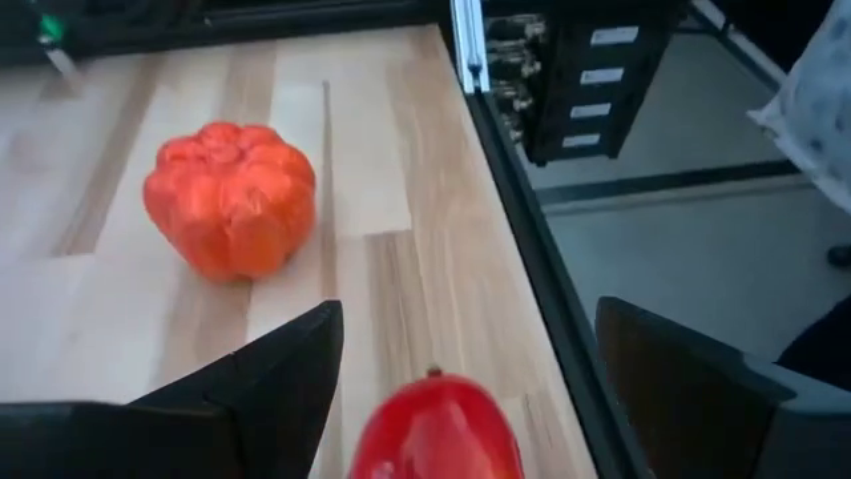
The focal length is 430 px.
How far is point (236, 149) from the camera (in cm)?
20.4
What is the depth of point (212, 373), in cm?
6.8
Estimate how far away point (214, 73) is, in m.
0.36
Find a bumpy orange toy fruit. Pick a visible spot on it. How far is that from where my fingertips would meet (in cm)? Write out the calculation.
Where the fingertips would meet: at (469, 319), depth ≈ 11.0 cm
Bumpy orange toy fruit: at (232, 180), depth ≈ 19.2 cm
Forward = object depth − fingertip depth = 19.2 − 11.0 = 8.2 cm
Right of the fingertips ≈ -9.8 cm
Down from the fingertips ≈ -4.8 cm
Distance = √(forward² + right² + down²) = √(8.2² + (-9.8)² + (-4.8)²) = 13.6 cm
